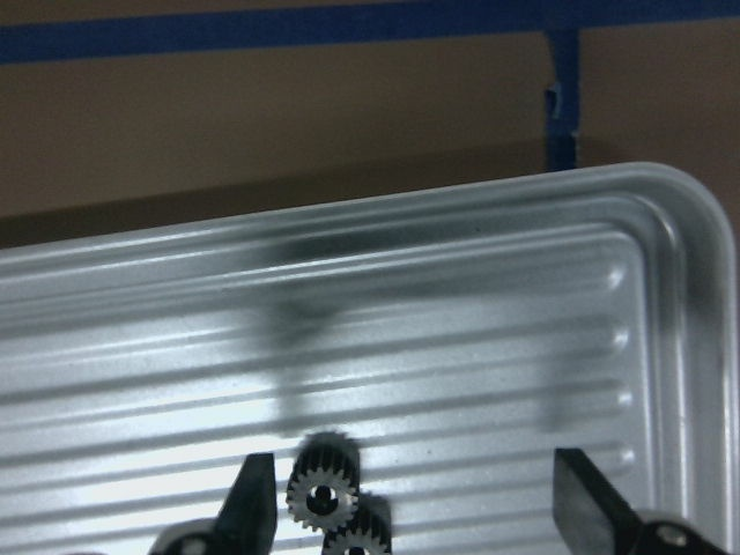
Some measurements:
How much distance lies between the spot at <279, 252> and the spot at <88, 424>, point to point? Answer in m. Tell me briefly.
Around 0.080 m, point to point.
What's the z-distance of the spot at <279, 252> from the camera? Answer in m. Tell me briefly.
About 0.155 m.
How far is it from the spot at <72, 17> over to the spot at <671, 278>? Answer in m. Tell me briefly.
Straight line: 0.184 m.
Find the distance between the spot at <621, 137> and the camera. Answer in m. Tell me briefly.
Depth: 0.153 m.
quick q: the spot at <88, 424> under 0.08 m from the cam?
No
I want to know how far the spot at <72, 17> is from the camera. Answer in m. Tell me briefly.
Maybe 0.146 m.
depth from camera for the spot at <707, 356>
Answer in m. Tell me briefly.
0.157 m, roughly.
